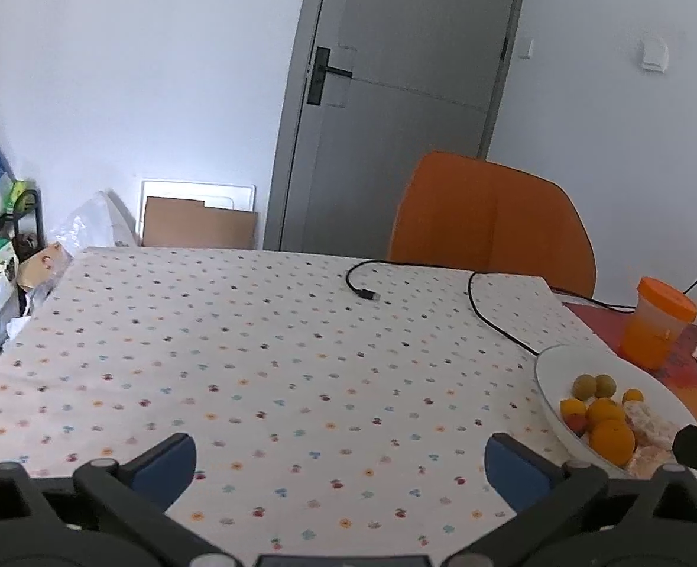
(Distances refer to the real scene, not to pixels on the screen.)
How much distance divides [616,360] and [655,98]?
0.96 metres

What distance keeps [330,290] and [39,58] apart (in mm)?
1697

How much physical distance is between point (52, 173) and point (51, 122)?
21.9 centimetres

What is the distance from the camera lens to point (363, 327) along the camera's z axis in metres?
0.46

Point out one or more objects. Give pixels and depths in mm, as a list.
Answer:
- plate (555, 368): 402 mm

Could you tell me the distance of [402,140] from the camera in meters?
1.74

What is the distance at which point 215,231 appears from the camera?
1.66 metres

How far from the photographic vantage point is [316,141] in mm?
1674

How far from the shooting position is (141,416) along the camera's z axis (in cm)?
28.4

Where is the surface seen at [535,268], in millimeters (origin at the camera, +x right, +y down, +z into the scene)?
(394, -39, 877)

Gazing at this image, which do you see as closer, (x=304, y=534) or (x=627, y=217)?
(x=304, y=534)

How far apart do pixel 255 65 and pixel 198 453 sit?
5.215 ft

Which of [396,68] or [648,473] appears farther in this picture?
[396,68]

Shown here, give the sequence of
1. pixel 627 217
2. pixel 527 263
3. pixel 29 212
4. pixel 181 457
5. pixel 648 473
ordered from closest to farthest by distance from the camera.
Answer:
pixel 181 457 → pixel 648 473 → pixel 527 263 → pixel 627 217 → pixel 29 212

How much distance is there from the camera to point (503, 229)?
87.9 centimetres

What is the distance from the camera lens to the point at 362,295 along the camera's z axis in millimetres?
523

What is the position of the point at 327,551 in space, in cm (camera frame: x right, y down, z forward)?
(-1.2, 15.2, 21.8)

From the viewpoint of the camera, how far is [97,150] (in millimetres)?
1505
